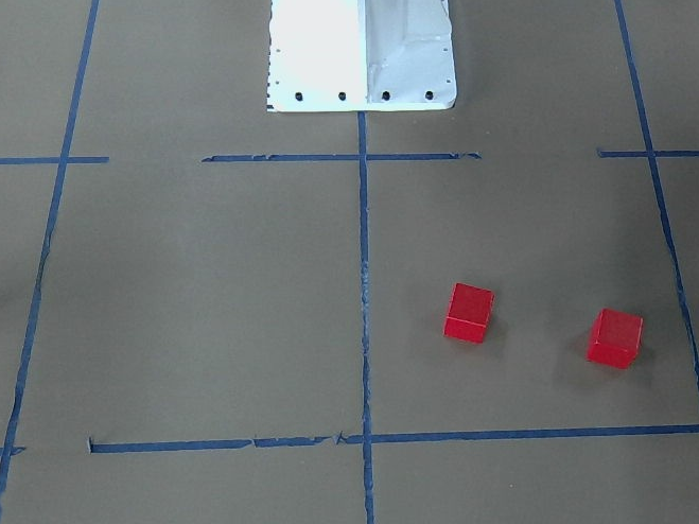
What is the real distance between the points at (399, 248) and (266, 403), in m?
0.26
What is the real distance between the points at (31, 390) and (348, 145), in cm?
50.6
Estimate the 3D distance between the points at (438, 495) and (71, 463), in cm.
40.8
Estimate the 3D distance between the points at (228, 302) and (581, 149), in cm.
52.4
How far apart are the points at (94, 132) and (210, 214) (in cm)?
21.0
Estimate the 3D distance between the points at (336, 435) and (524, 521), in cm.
23.1
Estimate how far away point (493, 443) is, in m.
0.84
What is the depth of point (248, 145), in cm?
100.1
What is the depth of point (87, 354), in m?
0.86
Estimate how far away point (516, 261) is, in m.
0.94
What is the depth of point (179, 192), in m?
0.96
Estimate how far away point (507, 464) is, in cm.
82.9
